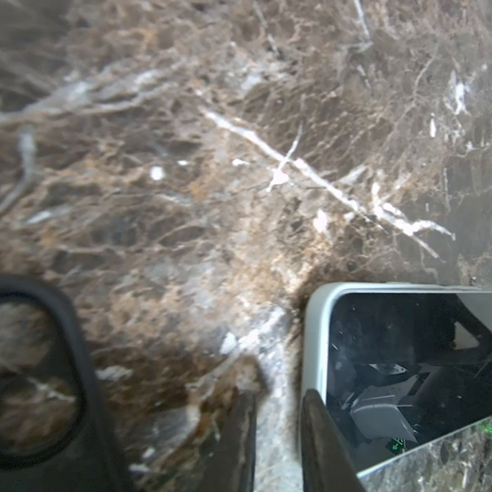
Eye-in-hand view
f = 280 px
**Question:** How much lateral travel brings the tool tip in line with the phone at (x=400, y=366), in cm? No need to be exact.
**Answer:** About 6 cm right.

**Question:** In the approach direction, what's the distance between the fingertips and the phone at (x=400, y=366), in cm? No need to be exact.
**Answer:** Roughly 3 cm.

